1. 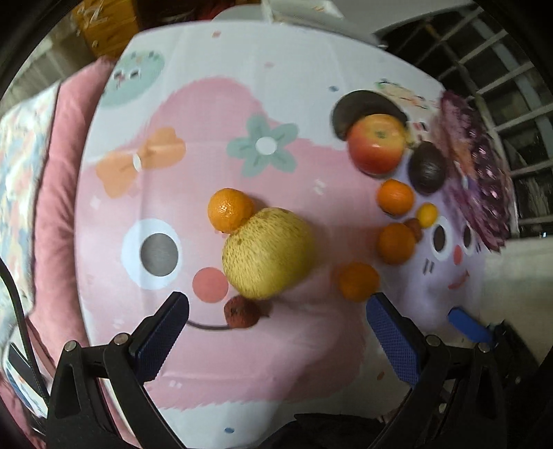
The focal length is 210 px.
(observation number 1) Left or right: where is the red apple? right
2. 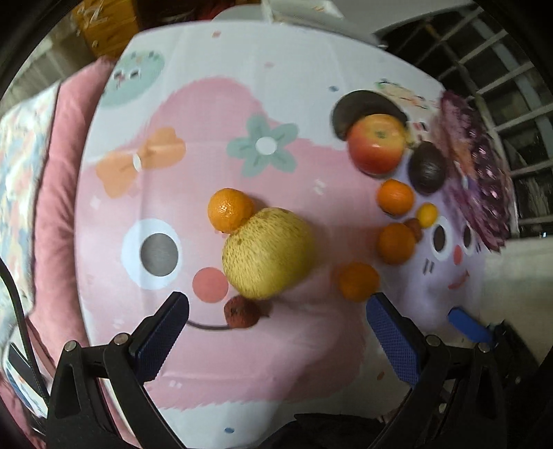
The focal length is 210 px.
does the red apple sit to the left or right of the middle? right
